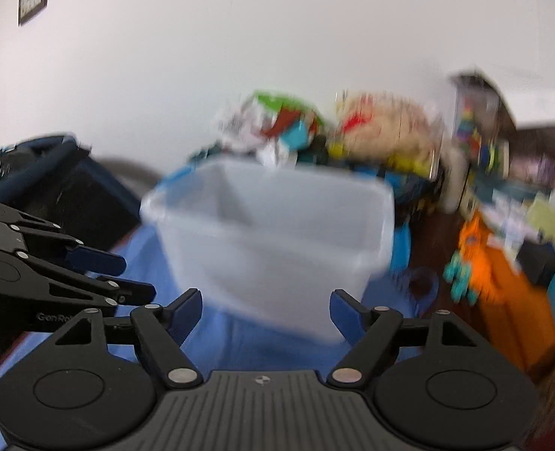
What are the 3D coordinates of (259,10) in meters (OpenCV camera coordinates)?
(-0.042, -0.569, 0.577)

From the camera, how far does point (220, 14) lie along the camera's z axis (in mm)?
601

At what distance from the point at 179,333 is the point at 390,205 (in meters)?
0.27

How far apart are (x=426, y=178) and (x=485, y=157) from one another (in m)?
0.14

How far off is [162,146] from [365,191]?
29.79 inches

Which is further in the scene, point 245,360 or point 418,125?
point 418,125

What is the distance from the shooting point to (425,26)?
19.18 inches

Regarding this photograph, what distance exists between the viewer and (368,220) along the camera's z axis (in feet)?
1.19

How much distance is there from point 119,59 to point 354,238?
3.053 ft

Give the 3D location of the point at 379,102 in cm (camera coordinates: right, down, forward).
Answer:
(21.3, -25.4, 51.0)

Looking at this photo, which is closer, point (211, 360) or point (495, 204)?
point (211, 360)

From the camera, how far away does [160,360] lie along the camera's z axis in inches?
2.36

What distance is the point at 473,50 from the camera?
0.47 meters

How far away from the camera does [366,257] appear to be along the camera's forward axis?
0.22 metres

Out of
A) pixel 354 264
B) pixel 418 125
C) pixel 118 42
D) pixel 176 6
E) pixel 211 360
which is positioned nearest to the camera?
pixel 354 264

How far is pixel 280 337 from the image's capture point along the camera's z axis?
304 millimetres

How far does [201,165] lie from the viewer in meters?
0.39

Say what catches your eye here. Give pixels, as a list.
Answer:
- dark blue-rimmed bin (64,186)
